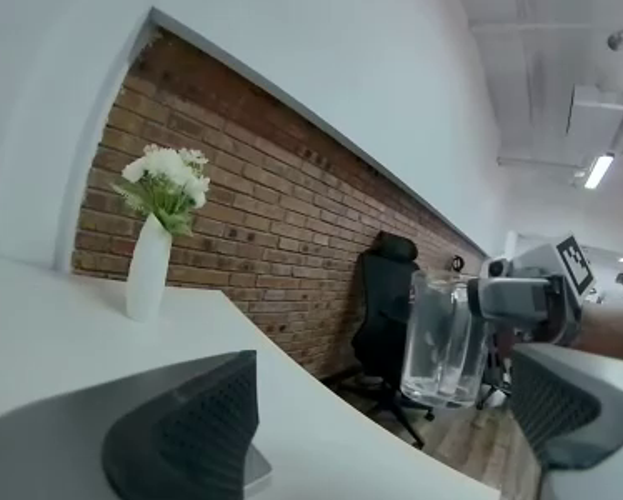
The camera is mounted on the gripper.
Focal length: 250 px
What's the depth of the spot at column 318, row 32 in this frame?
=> 735mm.
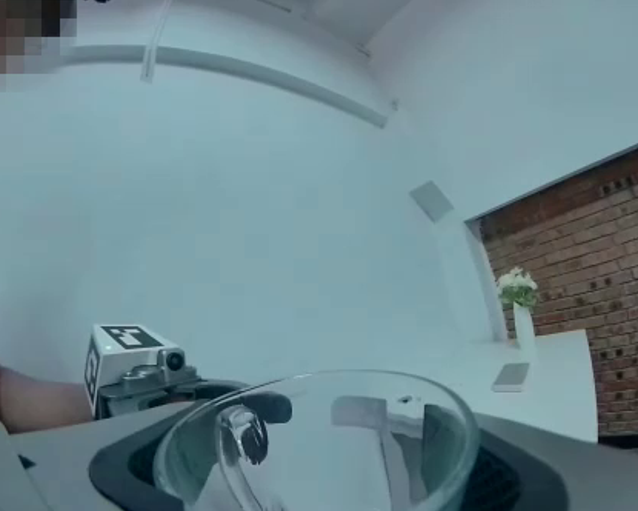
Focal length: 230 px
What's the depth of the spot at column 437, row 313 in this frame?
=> 1005mm.
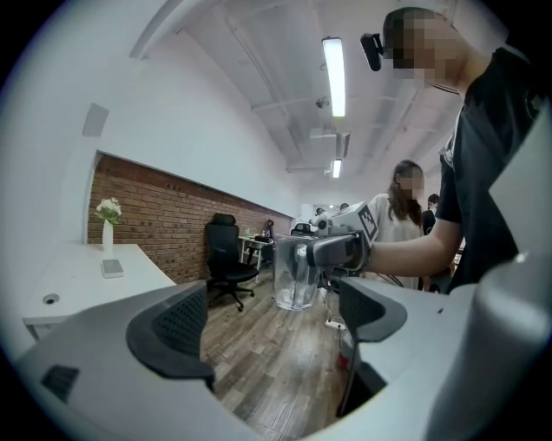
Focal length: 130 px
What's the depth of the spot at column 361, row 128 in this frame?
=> 2284mm.
